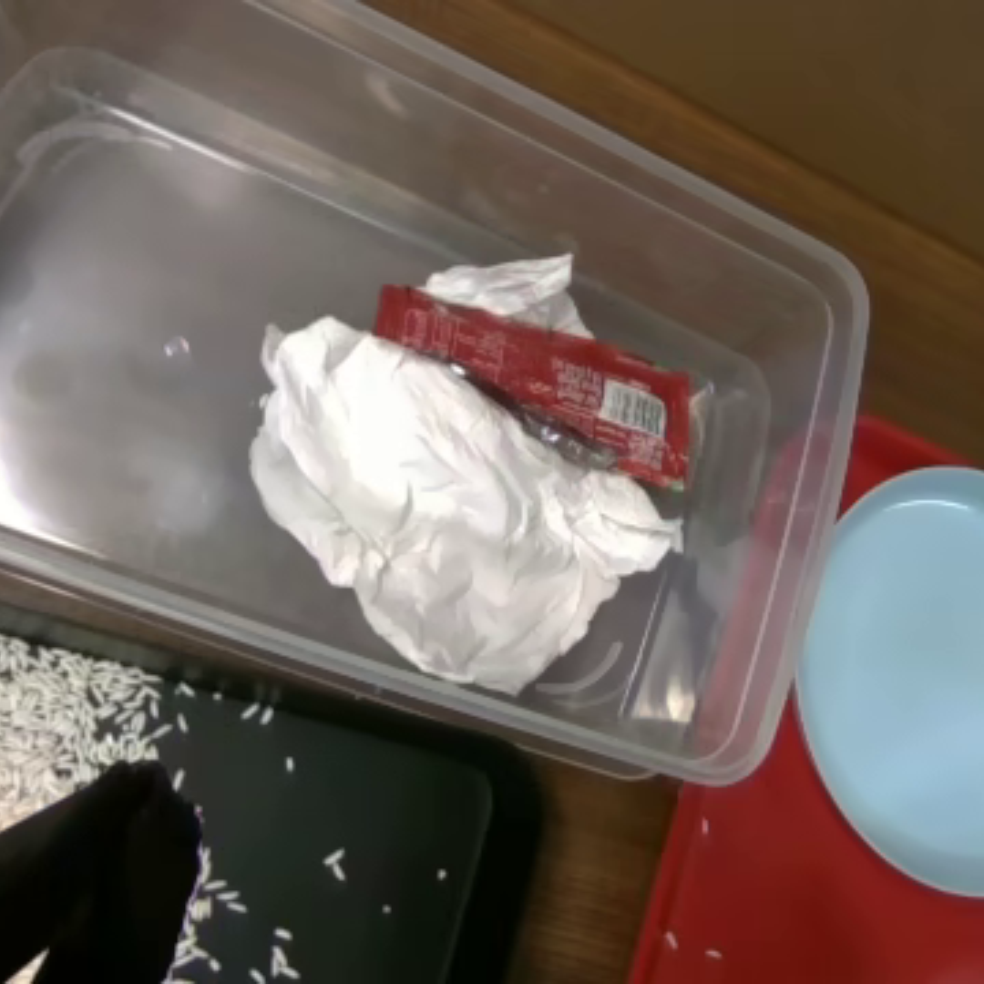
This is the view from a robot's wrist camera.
What's the fingertip-to-target distance if the target is the red tray at 777,906 (centimetres)? 29.6 centimeters.
Left or right of the claw is the black tray at 408,791? Left.
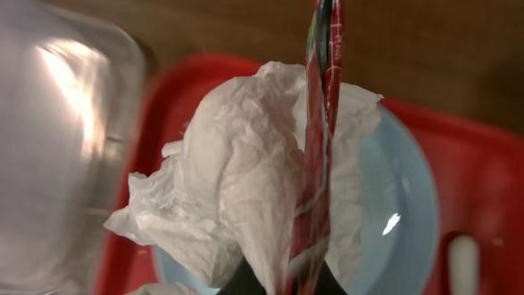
What's the fingertip-to-target distance if the target is the red tray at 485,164 (centimetres)? 18.0 centimeters.
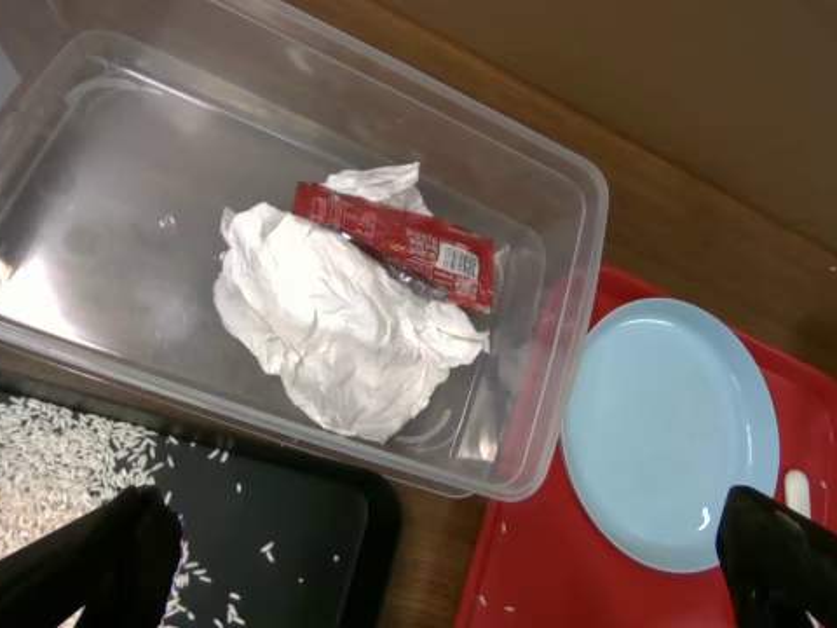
What's the fingertip-to-target distance if the target is the black tray at 314,505 (centimetres)? 24.4 centimeters.
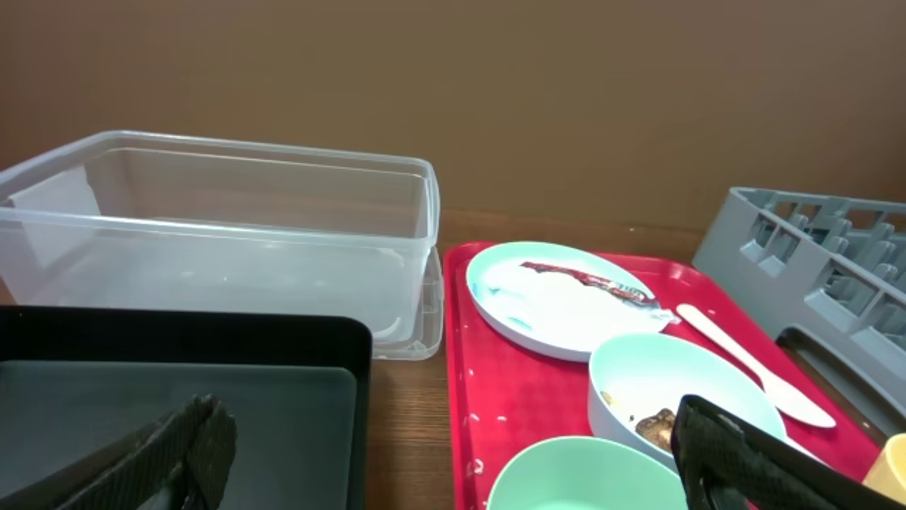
What's the fingertip-to-target distance if the target is the red tray at 517,390 (centimetres)? 26.0 centimeters.
